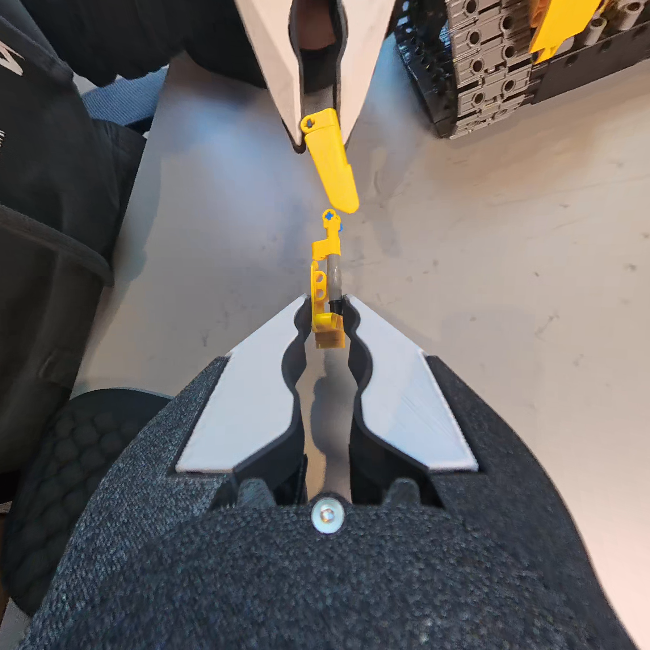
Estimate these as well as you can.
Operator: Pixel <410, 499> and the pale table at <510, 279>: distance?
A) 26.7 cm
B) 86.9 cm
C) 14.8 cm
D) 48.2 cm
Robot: C
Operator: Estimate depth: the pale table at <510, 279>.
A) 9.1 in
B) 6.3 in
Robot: B
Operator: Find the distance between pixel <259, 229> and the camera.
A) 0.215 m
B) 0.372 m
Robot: A
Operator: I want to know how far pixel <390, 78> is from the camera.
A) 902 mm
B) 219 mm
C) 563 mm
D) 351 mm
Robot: B
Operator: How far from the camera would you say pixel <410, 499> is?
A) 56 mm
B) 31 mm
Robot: A
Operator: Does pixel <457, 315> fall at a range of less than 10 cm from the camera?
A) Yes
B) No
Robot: B
